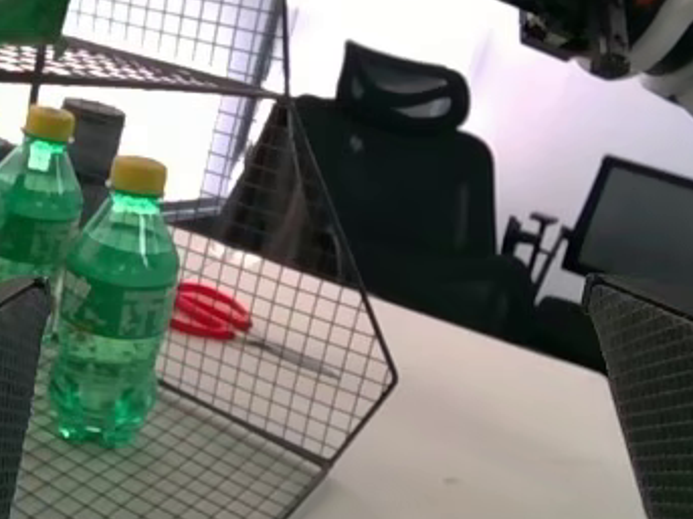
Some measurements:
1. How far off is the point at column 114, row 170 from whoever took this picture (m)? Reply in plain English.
Seen from the camera, the point at column 114, row 170 lies at a depth of 0.389 metres.
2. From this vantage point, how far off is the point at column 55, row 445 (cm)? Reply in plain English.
The distance from the camera to the point at column 55, row 445 is 41.2 centimetres.
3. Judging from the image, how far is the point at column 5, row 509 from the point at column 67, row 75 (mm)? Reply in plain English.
A string stretched from the point at column 5, row 509 to the point at column 67, row 75 would measure 227 millimetres.
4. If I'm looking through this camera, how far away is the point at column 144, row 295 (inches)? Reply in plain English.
The point at column 144, row 295 lies at roughly 15.6 inches from the camera.
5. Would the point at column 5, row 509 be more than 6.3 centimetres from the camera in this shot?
Yes
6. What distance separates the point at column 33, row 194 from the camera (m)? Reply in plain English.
Relative to the camera, the point at column 33, row 194 sits at a depth of 0.437 metres.
